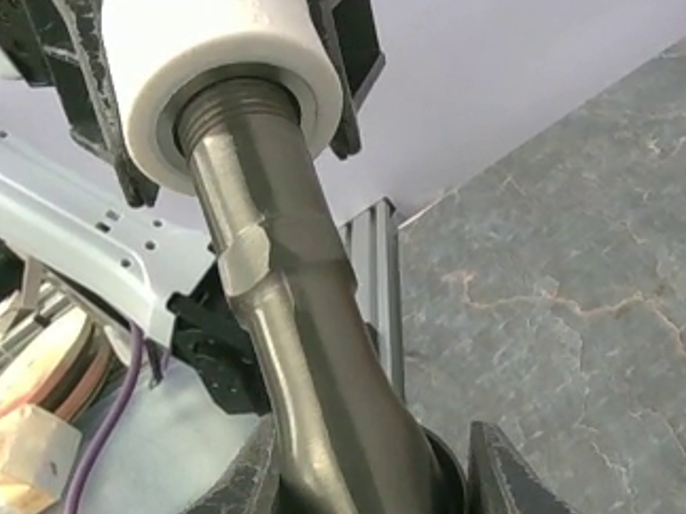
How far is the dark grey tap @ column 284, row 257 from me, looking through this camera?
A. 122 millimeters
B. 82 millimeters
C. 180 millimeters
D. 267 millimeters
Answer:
A. 122 millimeters
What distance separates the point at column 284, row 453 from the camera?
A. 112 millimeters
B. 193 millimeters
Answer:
A. 112 millimeters
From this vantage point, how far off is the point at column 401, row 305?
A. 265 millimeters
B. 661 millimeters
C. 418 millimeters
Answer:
B. 661 millimeters
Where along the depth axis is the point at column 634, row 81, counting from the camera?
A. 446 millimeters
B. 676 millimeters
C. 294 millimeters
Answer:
B. 676 millimeters
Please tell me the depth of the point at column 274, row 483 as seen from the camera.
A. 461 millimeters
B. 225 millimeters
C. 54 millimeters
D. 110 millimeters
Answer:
D. 110 millimeters
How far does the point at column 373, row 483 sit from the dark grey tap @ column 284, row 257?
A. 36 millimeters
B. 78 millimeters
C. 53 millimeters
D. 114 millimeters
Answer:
A. 36 millimeters
